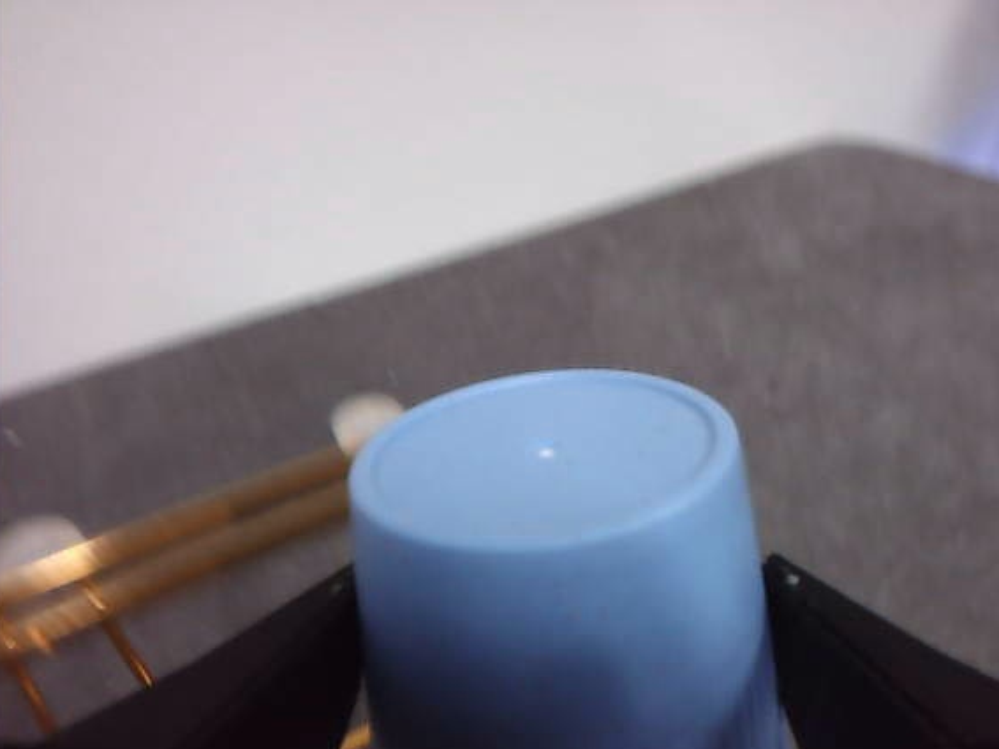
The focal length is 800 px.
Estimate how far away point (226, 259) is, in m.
0.552
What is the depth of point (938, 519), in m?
0.386
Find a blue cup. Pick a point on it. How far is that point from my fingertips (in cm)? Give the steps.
Where the fingertips would meet: pixel (565, 585), depth ≈ 13.3 cm
Blue cup: pixel (571, 686), depth ≈ 9.3 cm
Ahead = object depth − fingertip depth = 9.3 − 13.3 = -4.0 cm
Right of the fingertips ≈ 0.1 cm
Down from the fingertips ≈ 0.4 cm
Distance = √(ahead² + right² + down²) = √((-4.0)² + 0.1² + 0.4²) = 4.0 cm
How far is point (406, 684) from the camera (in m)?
0.100
